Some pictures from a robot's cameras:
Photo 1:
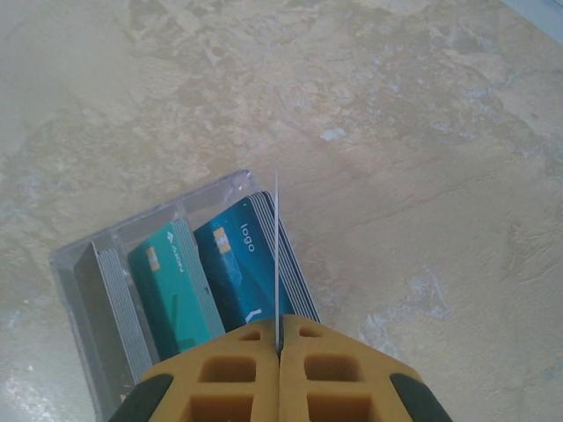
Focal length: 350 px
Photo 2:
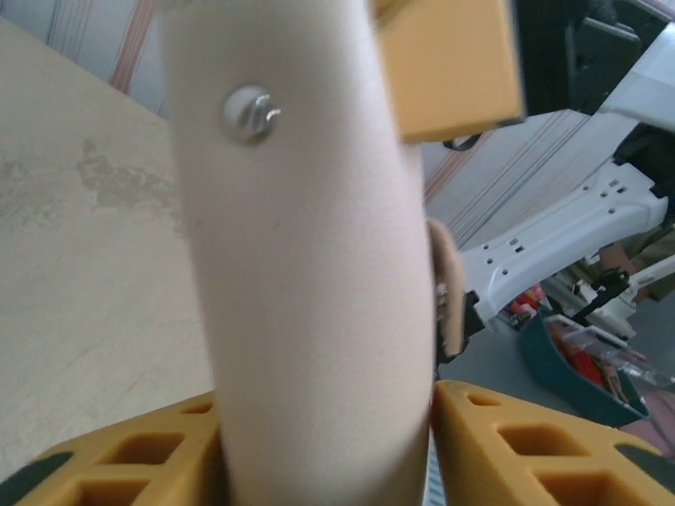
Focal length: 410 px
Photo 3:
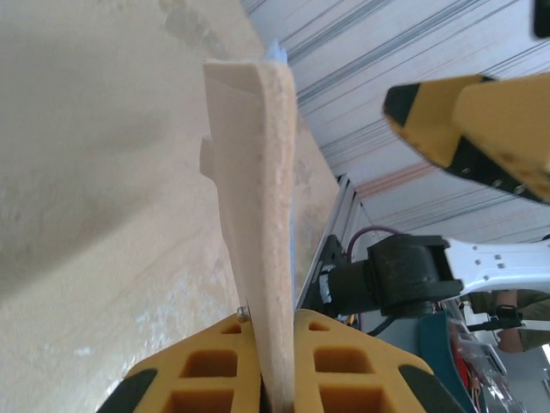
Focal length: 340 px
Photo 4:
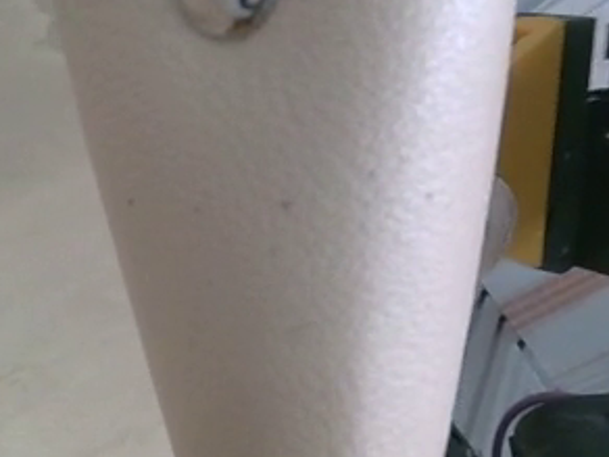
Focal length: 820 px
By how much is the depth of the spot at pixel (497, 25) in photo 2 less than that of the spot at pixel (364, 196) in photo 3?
0.63 metres
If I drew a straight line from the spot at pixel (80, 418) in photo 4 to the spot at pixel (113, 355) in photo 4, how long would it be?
0.04 metres
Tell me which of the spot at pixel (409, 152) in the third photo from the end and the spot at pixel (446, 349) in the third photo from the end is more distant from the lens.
the spot at pixel (446, 349) in the third photo from the end
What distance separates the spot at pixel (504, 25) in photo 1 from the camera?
0.24 metres
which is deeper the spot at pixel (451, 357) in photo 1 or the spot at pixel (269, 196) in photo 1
the spot at pixel (451, 357) in photo 1
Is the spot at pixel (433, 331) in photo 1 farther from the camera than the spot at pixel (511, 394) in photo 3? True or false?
false
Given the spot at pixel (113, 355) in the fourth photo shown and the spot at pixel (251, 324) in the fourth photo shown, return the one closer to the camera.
the spot at pixel (251, 324) in the fourth photo shown
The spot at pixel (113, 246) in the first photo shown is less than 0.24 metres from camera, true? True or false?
true
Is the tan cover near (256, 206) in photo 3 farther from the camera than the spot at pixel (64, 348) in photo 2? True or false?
false
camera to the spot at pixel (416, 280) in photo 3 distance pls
0.34 metres
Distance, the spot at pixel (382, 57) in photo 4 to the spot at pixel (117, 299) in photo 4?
0.36 metres
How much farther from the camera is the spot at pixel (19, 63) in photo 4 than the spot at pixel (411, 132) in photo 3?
0.22 metres
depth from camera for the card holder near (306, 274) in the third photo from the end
0.05 metres
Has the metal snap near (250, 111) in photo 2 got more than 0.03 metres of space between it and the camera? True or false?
true
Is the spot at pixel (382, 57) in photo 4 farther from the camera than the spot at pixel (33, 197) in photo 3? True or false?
false
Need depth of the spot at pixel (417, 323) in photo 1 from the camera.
0.20 metres
